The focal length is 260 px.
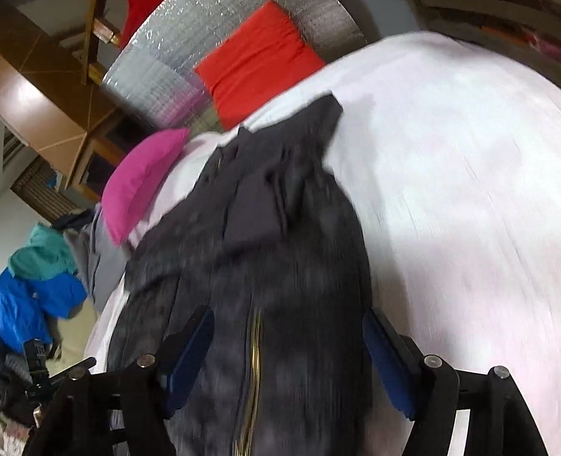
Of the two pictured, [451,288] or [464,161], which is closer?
[451,288]

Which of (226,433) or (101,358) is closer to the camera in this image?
(226,433)

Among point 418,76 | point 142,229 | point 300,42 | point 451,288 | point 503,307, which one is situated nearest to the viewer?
point 503,307

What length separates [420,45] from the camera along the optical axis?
33.1 centimetres

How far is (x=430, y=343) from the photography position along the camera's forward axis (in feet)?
0.415

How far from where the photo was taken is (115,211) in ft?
2.112

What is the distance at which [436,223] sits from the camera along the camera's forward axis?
16.7cm

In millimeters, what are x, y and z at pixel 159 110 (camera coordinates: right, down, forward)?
(-541, -530, 982)

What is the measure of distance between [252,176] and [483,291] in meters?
0.243

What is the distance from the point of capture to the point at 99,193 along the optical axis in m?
1.102

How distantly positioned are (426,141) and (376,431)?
0.248 m

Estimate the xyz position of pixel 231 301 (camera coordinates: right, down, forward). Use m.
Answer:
(-0.045, 0.067, 0.228)

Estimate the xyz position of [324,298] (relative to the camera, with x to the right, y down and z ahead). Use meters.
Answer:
(0.030, 0.048, 0.170)

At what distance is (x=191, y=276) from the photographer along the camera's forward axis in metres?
0.303

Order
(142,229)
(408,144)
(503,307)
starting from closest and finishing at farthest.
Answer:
1. (503,307)
2. (408,144)
3. (142,229)

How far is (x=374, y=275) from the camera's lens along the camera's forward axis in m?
0.181

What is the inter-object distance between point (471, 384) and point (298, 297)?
5.31 inches

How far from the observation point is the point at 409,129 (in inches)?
9.35

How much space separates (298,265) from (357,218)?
64 mm

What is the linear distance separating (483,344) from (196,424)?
0.222 metres

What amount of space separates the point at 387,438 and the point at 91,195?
4.827 feet

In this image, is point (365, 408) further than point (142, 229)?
No

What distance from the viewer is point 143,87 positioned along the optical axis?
88.5 centimetres
